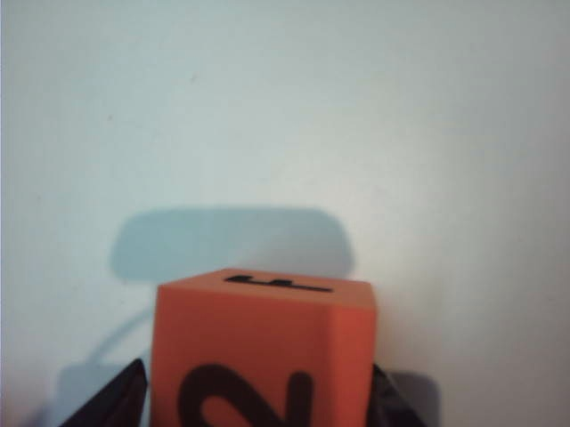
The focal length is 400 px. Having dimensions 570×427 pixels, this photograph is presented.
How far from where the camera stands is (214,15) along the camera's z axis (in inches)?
5.79

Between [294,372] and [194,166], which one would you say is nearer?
[294,372]

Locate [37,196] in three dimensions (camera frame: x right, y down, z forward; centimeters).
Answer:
(-9.3, -0.7, 14.9)

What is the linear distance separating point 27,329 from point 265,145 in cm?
11.0

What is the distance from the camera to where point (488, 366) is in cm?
13.5

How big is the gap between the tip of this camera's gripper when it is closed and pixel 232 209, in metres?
0.064

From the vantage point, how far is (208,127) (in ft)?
0.478

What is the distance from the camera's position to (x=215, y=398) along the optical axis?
0.288 feet

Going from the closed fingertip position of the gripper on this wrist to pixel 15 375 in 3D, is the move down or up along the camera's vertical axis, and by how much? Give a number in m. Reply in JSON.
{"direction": "down", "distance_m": 0.021}

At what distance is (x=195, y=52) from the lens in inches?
5.79

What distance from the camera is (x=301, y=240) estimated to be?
0.464ft

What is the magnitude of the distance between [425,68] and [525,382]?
111 millimetres

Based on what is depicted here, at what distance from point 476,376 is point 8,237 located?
173 millimetres

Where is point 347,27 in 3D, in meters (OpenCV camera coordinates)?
(0.019, -0.066, 0.143)

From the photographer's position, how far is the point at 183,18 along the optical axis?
14.8 cm

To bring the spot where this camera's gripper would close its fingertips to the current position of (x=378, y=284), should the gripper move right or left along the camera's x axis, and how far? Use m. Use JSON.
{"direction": "right", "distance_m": 0.039}

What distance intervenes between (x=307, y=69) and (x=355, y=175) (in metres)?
0.041

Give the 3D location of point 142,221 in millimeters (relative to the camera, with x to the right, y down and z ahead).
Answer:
(-54, 3, 146)

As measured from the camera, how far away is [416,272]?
0.454ft

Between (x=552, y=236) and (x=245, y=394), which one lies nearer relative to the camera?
(x=245, y=394)

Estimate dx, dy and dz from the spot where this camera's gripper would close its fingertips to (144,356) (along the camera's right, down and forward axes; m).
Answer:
(-0.043, 0.012, 0.049)

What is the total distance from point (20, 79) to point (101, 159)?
0.044m

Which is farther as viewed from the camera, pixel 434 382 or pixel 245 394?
pixel 434 382

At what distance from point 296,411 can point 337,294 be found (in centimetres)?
3.1

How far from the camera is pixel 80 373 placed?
145 millimetres
